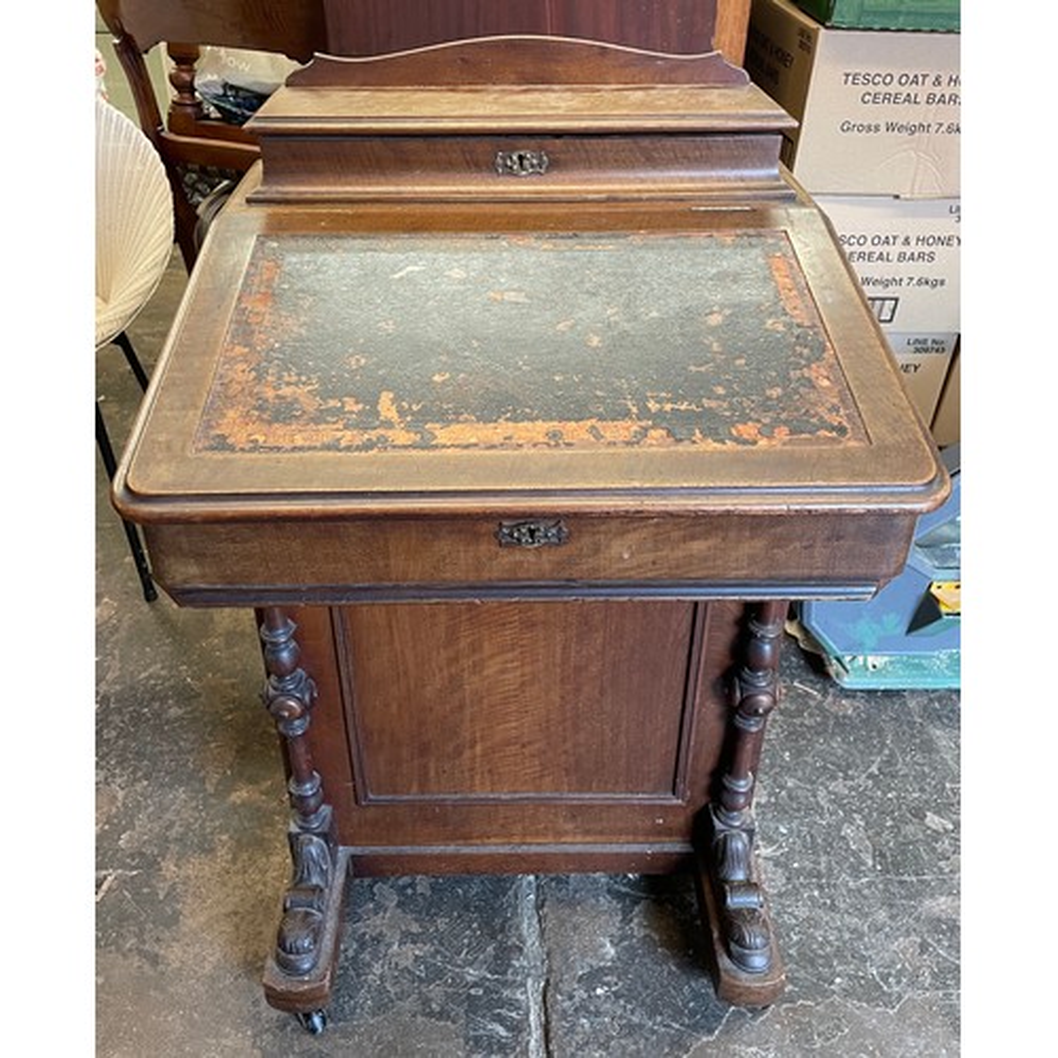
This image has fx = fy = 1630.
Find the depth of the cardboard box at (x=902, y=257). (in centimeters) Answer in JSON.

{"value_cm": 166.1}

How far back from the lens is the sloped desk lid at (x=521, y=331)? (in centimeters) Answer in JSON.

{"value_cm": 119.4}

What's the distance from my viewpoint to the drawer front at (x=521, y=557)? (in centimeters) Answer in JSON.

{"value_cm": 111.7}

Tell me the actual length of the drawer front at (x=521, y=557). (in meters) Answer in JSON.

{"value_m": 0.511}

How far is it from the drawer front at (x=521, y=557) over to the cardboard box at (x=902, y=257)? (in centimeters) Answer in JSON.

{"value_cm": 72.9}

